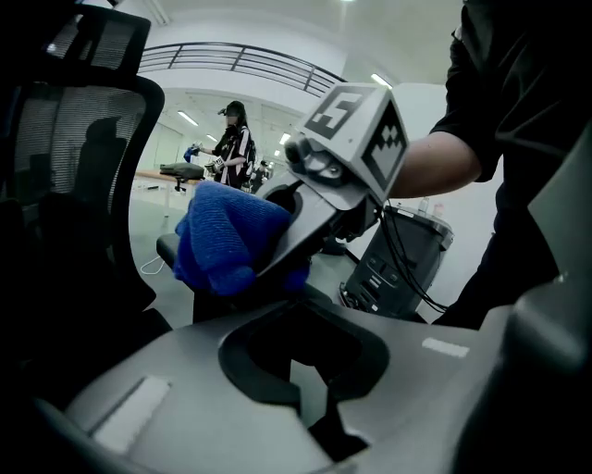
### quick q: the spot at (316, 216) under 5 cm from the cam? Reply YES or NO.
NO

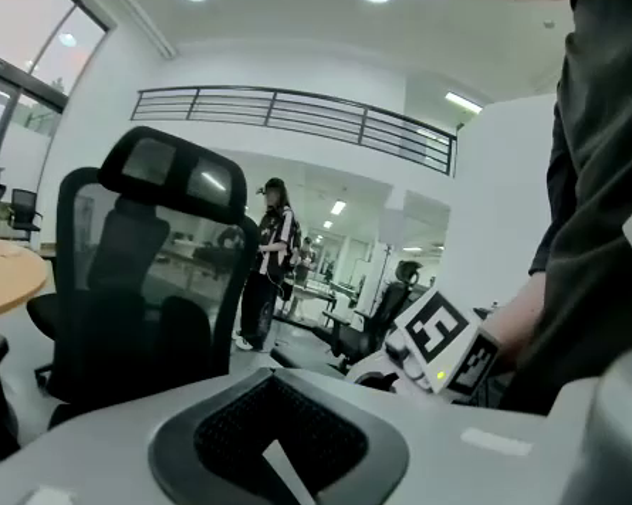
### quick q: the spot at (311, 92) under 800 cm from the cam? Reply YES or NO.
YES

